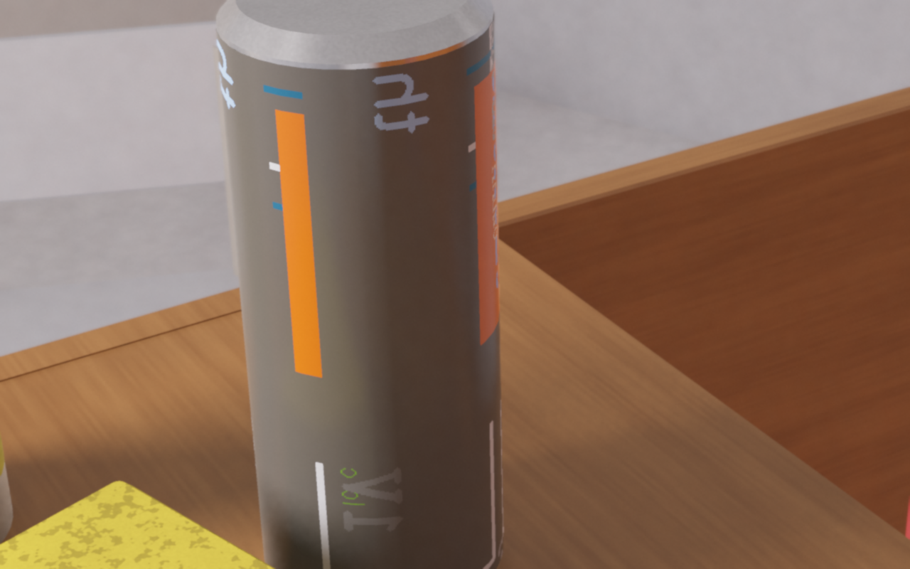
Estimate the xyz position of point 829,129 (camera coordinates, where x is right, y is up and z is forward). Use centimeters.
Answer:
(12.2, 5.1, 63.1)

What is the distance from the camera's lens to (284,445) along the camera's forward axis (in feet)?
1.288

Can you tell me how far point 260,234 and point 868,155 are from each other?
0.326m

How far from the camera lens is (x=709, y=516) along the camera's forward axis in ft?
1.455

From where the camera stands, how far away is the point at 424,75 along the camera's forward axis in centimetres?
35.0

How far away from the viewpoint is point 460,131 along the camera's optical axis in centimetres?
36.1

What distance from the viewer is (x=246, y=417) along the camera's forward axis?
1.593 ft

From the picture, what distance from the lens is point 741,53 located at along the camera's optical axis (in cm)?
417.7

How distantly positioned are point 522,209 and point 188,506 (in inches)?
6.81

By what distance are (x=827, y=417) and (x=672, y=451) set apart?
0.771ft

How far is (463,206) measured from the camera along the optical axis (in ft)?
1.211

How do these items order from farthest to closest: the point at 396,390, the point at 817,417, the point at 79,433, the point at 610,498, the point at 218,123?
the point at 218,123 > the point at 817,417 > the point at 79,433 > the point at 610,498 > the point at 396,390

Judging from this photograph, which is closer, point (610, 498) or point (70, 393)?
point (610, 498)

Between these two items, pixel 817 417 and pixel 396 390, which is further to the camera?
pixel 817 417

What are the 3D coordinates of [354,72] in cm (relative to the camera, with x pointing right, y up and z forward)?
(-1.8, 3.8, 34.6)

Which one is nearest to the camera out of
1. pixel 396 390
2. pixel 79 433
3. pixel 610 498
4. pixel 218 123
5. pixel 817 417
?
pixel 396 390

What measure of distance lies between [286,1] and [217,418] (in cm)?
15.3

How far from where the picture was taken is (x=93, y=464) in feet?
1.539

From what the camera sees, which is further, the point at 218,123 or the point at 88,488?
the point at 218,123

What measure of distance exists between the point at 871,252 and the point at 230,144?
13.68 inches

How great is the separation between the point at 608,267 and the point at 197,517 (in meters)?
0.200

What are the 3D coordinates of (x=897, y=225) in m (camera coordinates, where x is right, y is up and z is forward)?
(0.152, 0.020, 0.665)

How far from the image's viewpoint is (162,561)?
0.372 meters
